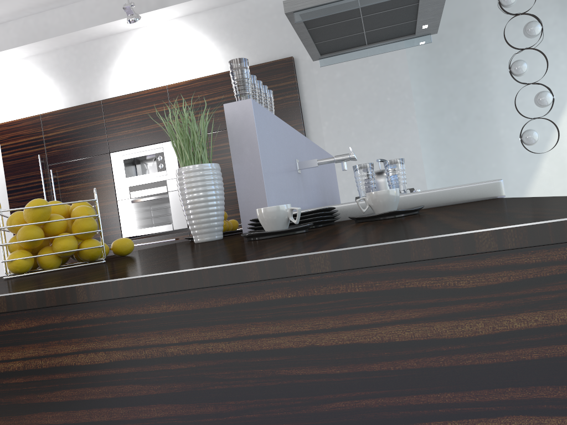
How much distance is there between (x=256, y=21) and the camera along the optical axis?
201 inches

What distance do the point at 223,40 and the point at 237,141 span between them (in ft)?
12.9

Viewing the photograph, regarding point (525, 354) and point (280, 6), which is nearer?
point (525, 354)

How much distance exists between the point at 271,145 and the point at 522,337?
142 cm

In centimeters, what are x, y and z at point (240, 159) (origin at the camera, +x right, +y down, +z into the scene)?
(-14, -18, 164)

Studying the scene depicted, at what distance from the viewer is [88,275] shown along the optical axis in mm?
674

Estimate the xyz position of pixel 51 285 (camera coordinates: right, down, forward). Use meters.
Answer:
(-0.28, 0.09, 0.59)

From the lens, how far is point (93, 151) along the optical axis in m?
5.50

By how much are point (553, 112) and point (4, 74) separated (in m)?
6.26

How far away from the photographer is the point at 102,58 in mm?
5522

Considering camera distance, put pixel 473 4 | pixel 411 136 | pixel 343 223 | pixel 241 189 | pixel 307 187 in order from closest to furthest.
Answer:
pixel 343 223
pixel 241 189
pixel 307 187
pixel 411 136
pixel 473 4

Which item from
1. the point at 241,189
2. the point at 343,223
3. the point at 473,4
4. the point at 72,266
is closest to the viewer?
the point at 72,266

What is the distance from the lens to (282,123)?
2.05 metres

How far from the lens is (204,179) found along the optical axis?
5.06ft

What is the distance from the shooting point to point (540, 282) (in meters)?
0.44

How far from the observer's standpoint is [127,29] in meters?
5.40

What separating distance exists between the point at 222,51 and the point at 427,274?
512cm

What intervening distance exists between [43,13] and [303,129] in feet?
10.3

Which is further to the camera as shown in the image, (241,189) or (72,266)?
(241,189)

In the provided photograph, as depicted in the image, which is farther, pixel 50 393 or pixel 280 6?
pixel 280 6

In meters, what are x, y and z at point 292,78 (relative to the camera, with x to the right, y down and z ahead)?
(0.09, -1.36, 4.98)

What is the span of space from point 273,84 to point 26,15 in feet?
9.34

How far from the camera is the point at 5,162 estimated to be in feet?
18.9
